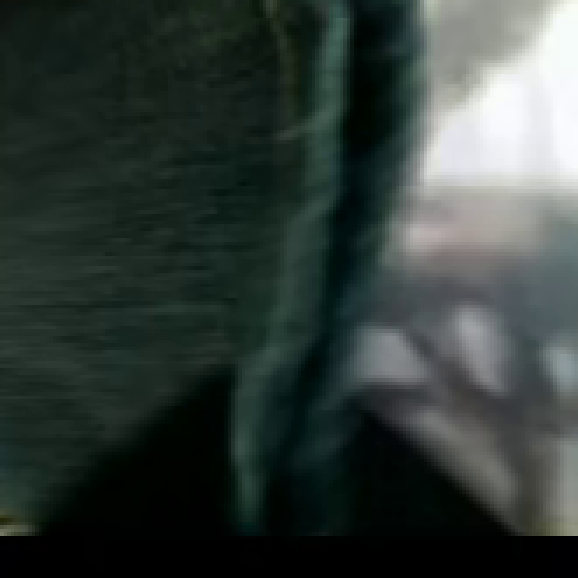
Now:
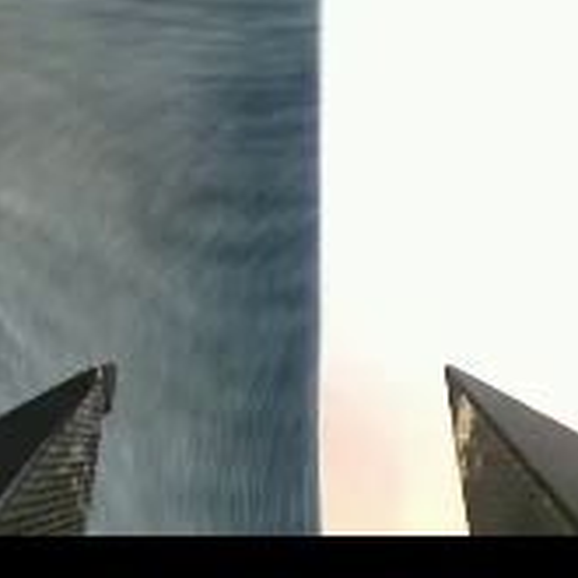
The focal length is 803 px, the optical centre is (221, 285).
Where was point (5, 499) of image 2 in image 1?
on the gripper
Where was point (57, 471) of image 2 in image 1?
on the gripper
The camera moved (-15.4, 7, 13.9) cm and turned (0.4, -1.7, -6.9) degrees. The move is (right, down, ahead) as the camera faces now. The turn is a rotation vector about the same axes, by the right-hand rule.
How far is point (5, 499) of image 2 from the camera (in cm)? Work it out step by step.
In image 1: it moves with the camera, so can't triangulate
Depth ≈ 12.5 cm
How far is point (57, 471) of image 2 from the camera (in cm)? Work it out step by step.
In image 1: it moves with the camera, so can't triangulate
Depth ≈ 14.5 cm
